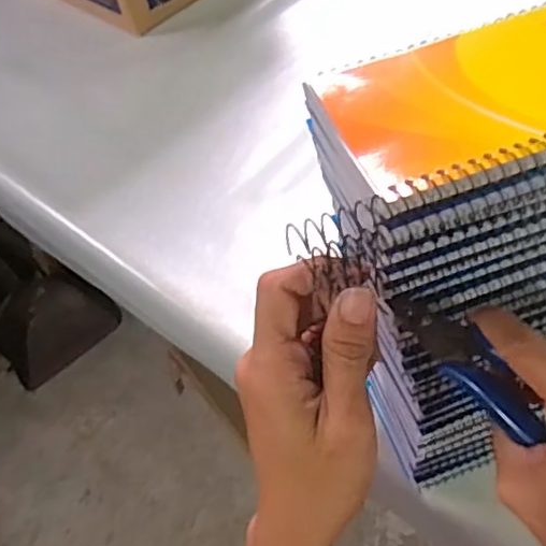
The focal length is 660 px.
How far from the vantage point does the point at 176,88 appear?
2.464ft

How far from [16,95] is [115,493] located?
2.735ft

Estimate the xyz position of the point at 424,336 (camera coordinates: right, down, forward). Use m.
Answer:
(0.065, 0.027, 0.276)

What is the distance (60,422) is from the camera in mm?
1422

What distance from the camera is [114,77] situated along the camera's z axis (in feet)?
2.51

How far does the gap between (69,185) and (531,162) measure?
0.53m

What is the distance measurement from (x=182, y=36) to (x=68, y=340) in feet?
2.95

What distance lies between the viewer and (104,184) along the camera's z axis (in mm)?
669

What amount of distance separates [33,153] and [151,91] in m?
0.14

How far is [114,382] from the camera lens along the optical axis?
1.45 meters

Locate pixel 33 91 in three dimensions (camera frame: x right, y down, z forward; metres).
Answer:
(-0.260, -0.201, 0.755)

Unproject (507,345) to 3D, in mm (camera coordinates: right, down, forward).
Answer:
(95, 29, 256)

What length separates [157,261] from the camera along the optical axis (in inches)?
24.05

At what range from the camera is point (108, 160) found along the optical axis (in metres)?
0.69

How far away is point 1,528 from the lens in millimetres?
1318

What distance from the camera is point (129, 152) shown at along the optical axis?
27.36 inches
